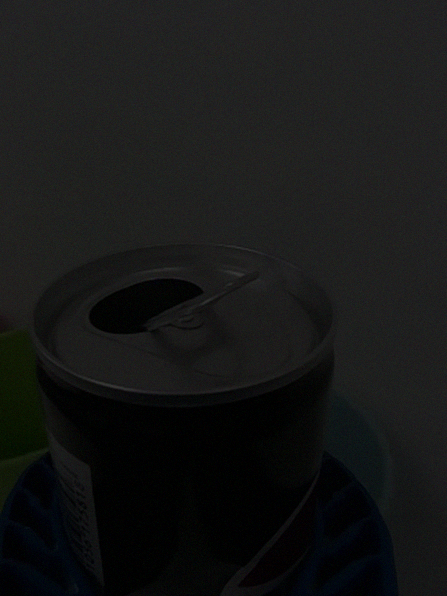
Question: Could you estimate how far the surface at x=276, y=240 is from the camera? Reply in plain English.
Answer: Depth: 323 mm.

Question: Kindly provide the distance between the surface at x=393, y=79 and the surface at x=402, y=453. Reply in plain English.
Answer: About 220 mm apart.

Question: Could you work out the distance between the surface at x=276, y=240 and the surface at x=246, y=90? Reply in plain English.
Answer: Around 87 mm, point to point.

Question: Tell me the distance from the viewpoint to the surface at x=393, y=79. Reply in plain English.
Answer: The camera is 258 mm from the surface at x=393, y=79.

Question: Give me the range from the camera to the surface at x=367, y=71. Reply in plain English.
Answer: The surface at x=367, y=71 sits about 261 mm away.

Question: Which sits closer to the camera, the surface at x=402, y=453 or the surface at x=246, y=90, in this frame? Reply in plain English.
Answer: The surface at x=246, y=90 is closer.

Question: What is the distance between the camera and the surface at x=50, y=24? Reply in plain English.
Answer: About 331 mm from the camera.

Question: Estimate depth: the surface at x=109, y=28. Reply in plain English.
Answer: The surface at x=109, y=28 sits about 313 mm away.

